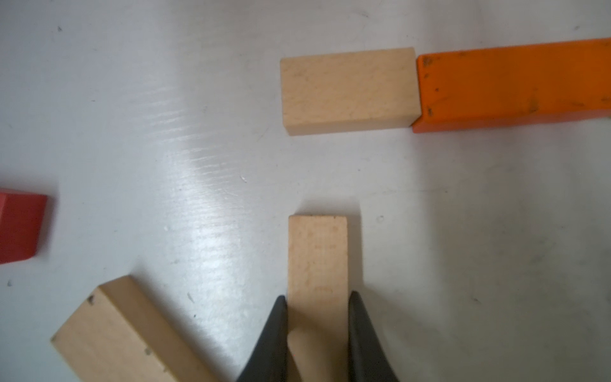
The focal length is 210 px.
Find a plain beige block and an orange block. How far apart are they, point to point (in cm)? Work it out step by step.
Plain beige block: pixel (344, 92), depth ≈ 9.3 cm
Orange block: pixel (544, 82), depth ≈ 9.1 cm
Gap in the image plane ≈ 8.5 cm
Depth gap = 9.3 - 9.1 = 0.2 cm
Total distance = √(gap in the image plane² + depth gap²) = √(8.5² + 0.2²) = 8.5 cm
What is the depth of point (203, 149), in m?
0.103
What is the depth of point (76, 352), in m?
0.086
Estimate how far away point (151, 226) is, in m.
0.101
